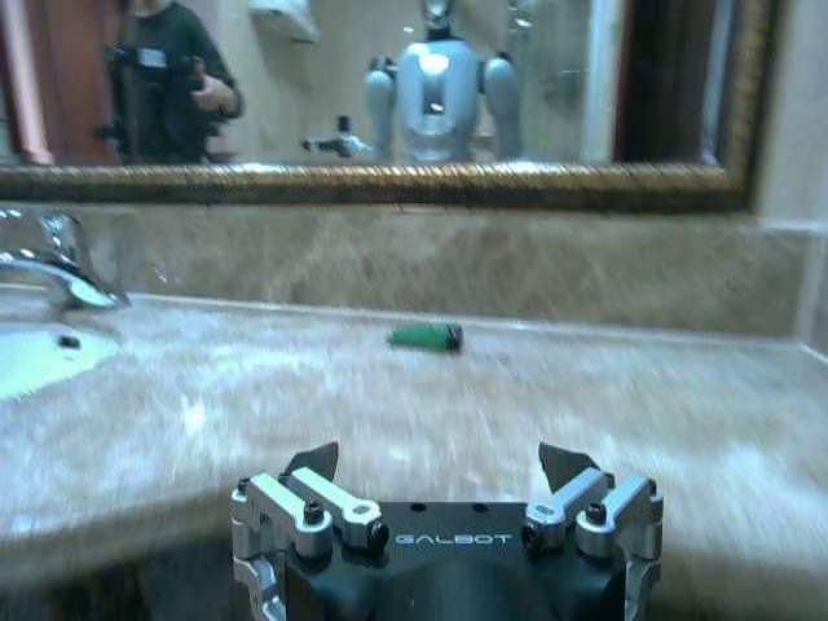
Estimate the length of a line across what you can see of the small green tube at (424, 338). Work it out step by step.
True size ~ 10.0 cm
Opposite edges: (387, 338), (462, 338)
Size in the image = 462 - 387 = 75 px
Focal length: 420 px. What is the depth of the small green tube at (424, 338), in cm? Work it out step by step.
Distance = focal length * true size / size in the image = 420 * 10.0 / 75 = 56.0 cm
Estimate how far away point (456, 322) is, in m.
0.642
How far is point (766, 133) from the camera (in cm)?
50.9
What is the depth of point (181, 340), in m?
0.581
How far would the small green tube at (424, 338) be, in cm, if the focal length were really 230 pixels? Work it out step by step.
Distance = focal length * true size / size in the image = 230 * 10.0 / 75 = 30.7 cm
